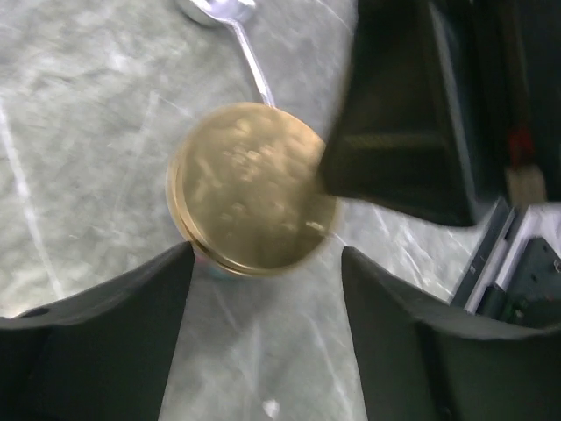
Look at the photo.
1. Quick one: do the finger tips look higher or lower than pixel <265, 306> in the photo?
higher
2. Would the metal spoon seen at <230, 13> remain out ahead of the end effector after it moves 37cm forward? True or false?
false
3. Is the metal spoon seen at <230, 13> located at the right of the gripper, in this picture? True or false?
false
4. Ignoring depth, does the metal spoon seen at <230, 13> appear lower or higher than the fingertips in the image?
higher
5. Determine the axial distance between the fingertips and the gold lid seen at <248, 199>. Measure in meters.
approximately 0.022m
